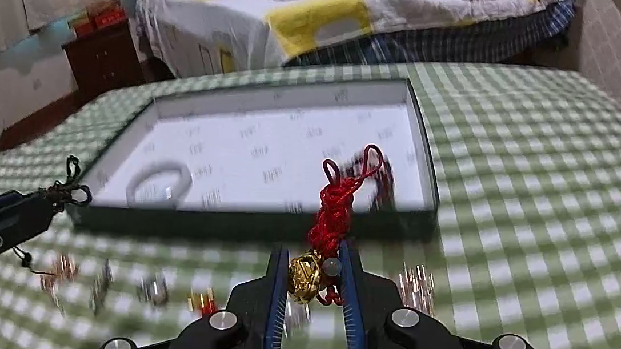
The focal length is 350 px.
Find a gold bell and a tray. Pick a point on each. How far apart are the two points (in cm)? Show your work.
Gold bell: pixel (304, 271), depth ≈ 12.2 cm
Tray: pixel (251, 147), depth ≈ 36.0 cm
Difference across the image ≈ 8.4 cm
Depth difference = 36.0 - 12.2 = 23.8 cm
Straight-line distance = √(difference across the image² + depth difference²) = √(8.4² + 23.8²) = 25.2 cm
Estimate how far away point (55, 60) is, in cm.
192.0
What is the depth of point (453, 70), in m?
0.51
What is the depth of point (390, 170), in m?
0.29
